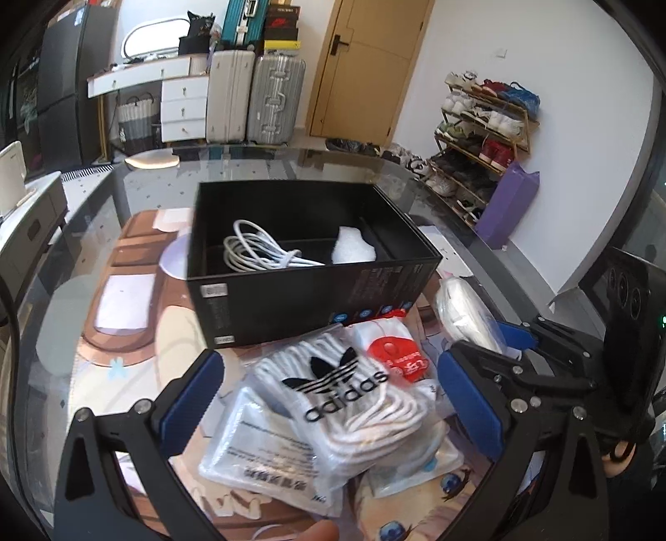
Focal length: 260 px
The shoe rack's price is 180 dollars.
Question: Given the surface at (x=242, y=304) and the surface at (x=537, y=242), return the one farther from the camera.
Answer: surface at (x=537, y=242)

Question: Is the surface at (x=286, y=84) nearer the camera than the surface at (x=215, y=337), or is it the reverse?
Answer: surface at (x=215, y=337)

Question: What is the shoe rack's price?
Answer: 180 dollars

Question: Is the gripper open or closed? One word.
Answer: Open

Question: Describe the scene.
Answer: A gripper with blue pads reaches over a glass table holding an open black box with a white cable inside and several clear plastic bags in front of it. One bag has an adidas logo and holds white cord or laces. Behind the table are suitcases, a white vanity, a wooden door and a rack full of shoes.

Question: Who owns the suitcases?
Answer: The photo doesn't show who owns them, so I can't tell.

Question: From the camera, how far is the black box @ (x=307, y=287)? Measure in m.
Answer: 0.153

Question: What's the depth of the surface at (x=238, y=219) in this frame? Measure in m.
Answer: 0.223

